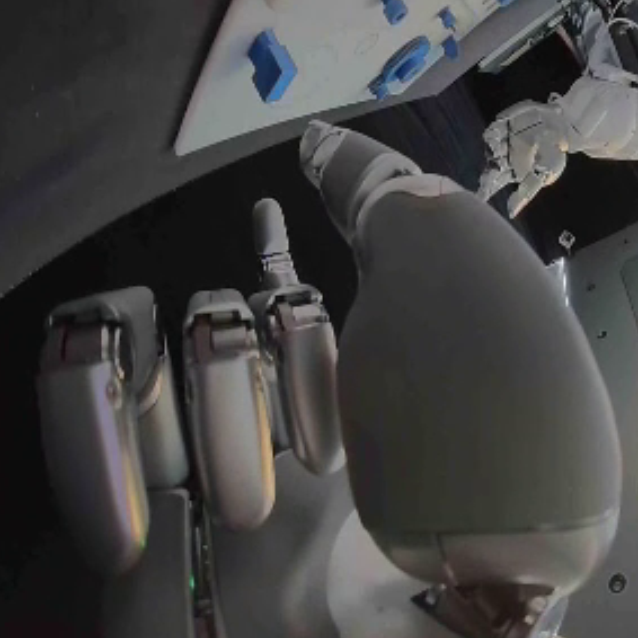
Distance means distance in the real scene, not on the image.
Measured point to point, point x=607, y=341 and point x=251, y=48 are 2439 mm apart.
The distance of point x=147, y=57 from point x=630, y=271 is about 2855 mm.
Going straight from point x=603, y=305 to point x=215, y=122 covers 2651 mm.
Of point x=147, y=57 and point x=607, y=341, the more distant from the viewpoint is point x=607, y=341.
The extra depth of point x=630, y=271 over point x=129, y=1 is 1484 mm.
Measured from the camera, point x=215, y=122 is 176 mm away.
Measured from the camera, point x=251, y=48 is 127 mm away.
Along the camera's viewing axis, point x=603, y=305 is 1668 mm out.
